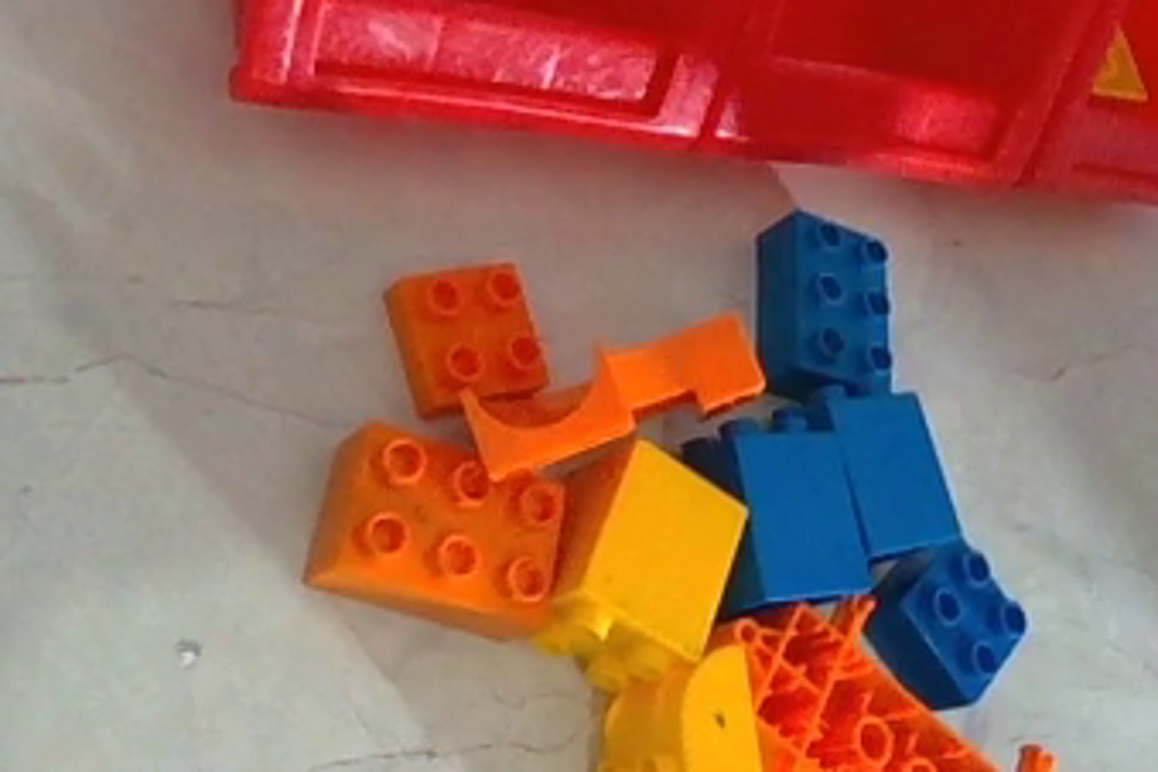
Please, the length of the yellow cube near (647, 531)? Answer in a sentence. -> The longest visible dimension of the yellow cube near (647, 531) is 5.2 cm.
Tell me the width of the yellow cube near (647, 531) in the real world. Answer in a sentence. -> The width across the yellow cube near (647, 531) works out to 3.6 cm.
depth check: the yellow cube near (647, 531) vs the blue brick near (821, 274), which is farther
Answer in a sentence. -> For the yellow cube near (647, 531) versus the blue brick near (821, 274), the deeper object is the blue brick.
